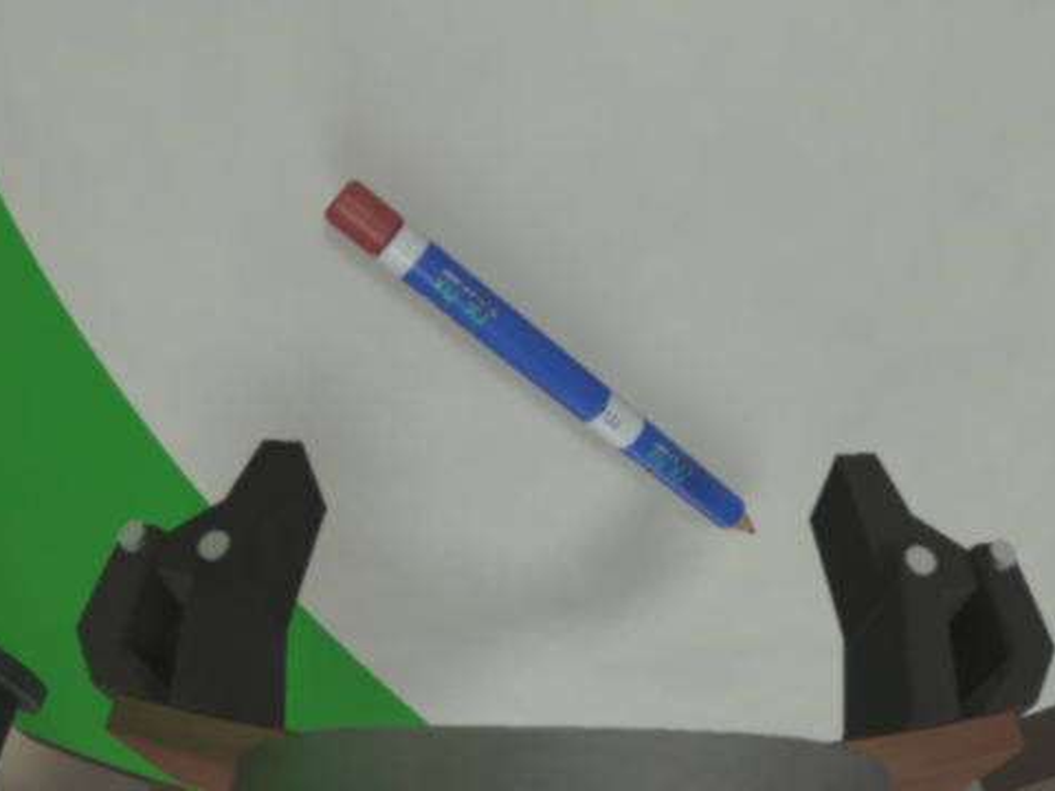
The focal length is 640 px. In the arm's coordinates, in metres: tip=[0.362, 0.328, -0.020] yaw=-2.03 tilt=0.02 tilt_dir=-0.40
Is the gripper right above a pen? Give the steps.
Pen: at (528, 350)
Where the gripper would land: (572, 341)
Gap right in the image ~ -0.008 m
Gap up in the image ~ 0.004 m
Image right, in the arm's axes = (cos(yaw), sin(yaw)) = (cos(-2.03), sin(-2.03)) = (-0.443, -0.896)
Image up, in the arm's axes = (-sin(yaw), cos(yaw)) = (0.896, -0.443)
Move = gap right * image right + gap up * image up = -0.008 * (-0.443, -0.896) + 0.004 * (0.896, -0.443) = (0.007, 0.005) m
Goal = tip + move = (0.362, 0.328) + (0.007, 0.005) = (0.369, 0.333) m
Distance to move = sqrt(0.007**2 + 0.005**2) = 0.009 m
Lined up (within 0.02 m)? 0.009 < 0.02, so yes
